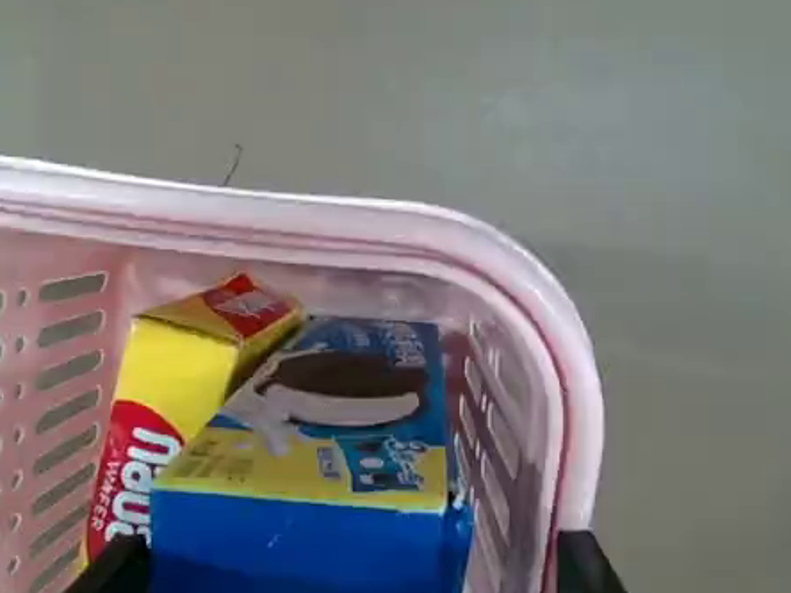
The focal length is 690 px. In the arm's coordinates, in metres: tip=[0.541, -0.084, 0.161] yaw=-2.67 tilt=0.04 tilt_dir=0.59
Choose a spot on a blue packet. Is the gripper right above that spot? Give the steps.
Blue packet: pixel (305, 576)
Going straight down, the gripper lands at: (359, 536)
Offset right in the image ≈ -0.009 m
Offset up in the image ≈ 0.001 m
Image right, in the arm's axes = (cos(yaw), sin(yaw)) = (cos(-2.67), sin(-2.67)) = (-0.891, -0.454)
Image up, in the arm's axes = (-sin(yaw), cos(yaw)) = (0.454, -0.891)
Move = offset right × image right + offset up × image up = -0.009 × (-0.891, -0.454) + 0.001 × (0.454, -0.891) = (0.008, 0.003) m
Goal = tip + move = (0.541, -0.084) + (0.008, 0.003) = (0.549, -0.081) m
Length of the move = √(0.008² + 0.003²) = 0.009 m
Lined up (within 0.02 m)? 0.009 < 0.02, so yes
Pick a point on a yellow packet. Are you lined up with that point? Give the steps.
Yellow packet: pixel (164, 417)
Going straight down, the gripper lands at: (359, 536)
Offset right in the image ≈ -0.069 m
Offset up in the image ≈ 0.007 m
Image right, in the arm's axes = (cos(yaw), sin(yaw)) = (cos(-2.67), sin(-2.67)) = (-0.891, -0.454)
Image up, in the arm's axes = (-sin(yaw), cos(yaw)) = (0.454, -0.891)
Move = offset right × image right + offset up × image up = -0.069 × (-0.891, -0.454) + 0.007 × (0.454, -0.891) = (0.065, 0.025) m
Goal = tip + move = (0.541, -0.084) + (0.065, 0.025) = (0.606, -0.059) m
Length of the move = √(0.065² + 0.025²) = 0.070 m
Lined up (within 0.02 m)? 0.070 ≥ 0.02, so no
